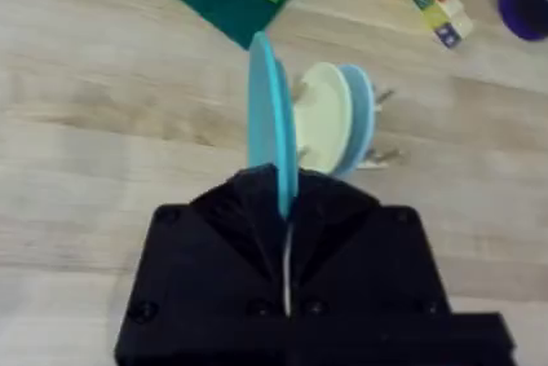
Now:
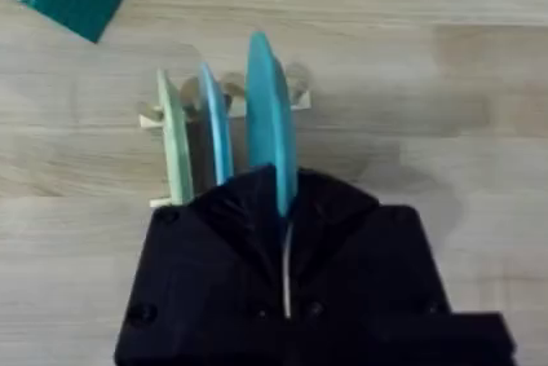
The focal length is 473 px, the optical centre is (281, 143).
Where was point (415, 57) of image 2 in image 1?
[439, 92]
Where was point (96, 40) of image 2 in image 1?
[246, 48]
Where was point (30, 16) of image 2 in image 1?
[207, 25]
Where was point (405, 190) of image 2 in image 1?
[431, 174]
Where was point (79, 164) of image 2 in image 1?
[230, 127]
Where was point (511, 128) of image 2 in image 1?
[493, 144]
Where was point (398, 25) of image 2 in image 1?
[430, 71]
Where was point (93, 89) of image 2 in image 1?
[243, 79]
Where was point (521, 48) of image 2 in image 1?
[499, 97]
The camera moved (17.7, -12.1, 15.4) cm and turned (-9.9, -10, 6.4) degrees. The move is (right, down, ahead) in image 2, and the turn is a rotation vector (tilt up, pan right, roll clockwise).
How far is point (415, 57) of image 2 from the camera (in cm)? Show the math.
Match in image 1: (439, 92)
Lens distortion: small
With the camera's turn undone = (439, 92) rotated by (9.9, 10, -6.4) degrees = (534, -26)
Parallax in x = 534 - 415 = 119 px
Pixels from centre = 534 - 281 = 253 px
Depth = (focal length * move right - pixels from centre * move ahead) / parallax = (473 * 17.7 - 253 * 15.4) / 119 = (8372.1 - 3896.2) / 119 = 4475.9 / 119 = 37.6 cm
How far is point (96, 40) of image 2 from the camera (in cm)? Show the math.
Match in image 1: (246, 48)
Lens distortion: small
With the camera's turn undone = (246, 48) rotated by (9.9, 10, -6.4) degrees = (313, -41)
Parallax in x = 313 - 96 = 217 px
Pixels from centre = 313 - 281 = 32 px
Depth = (focal length * move right - pixels from centre * move ahead) / parallax = (473 * 17.7 - 32 * 15.4) / 217 = (8372.1 - 492.8) / 217 = 7879.3 / 217 = 36.3 cm
